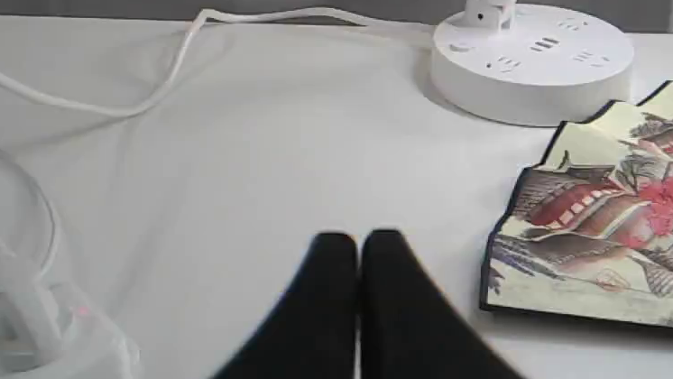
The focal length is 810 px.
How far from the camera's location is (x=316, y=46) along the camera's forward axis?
26.20 inches

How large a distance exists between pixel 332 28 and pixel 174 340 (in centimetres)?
37.6

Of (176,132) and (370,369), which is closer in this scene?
(370,369)

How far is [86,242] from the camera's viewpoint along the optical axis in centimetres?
45.6

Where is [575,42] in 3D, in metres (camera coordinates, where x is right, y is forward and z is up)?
(0.175, 0.586, 0.107)

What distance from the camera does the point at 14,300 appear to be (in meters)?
0.33

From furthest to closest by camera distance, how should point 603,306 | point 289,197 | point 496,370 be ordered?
1. point 289,197
2. point 603,306
3. point 496,370

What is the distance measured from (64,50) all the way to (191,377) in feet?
1.27

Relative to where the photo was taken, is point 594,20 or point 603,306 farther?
point 594,20

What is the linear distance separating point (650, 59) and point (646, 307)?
0.31 meters

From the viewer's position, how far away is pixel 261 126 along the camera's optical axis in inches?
21.90

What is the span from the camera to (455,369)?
0.263 feet

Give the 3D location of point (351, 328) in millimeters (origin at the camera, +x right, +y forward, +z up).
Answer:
(2, 93, -15)

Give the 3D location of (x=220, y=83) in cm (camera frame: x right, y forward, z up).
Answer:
(-8.8, 61.2, 8.0)

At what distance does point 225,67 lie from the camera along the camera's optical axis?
2.086ft

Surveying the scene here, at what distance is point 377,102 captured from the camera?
583 millimetres

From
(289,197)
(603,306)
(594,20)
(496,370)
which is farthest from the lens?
(594,20)

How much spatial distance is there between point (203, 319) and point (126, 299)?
0.04 m

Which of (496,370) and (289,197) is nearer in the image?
(496,370)

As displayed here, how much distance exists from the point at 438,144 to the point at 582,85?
0.10 meters

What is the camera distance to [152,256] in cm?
44.5

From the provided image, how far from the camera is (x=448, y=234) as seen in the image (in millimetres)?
456

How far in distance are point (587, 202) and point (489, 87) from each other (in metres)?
0.12
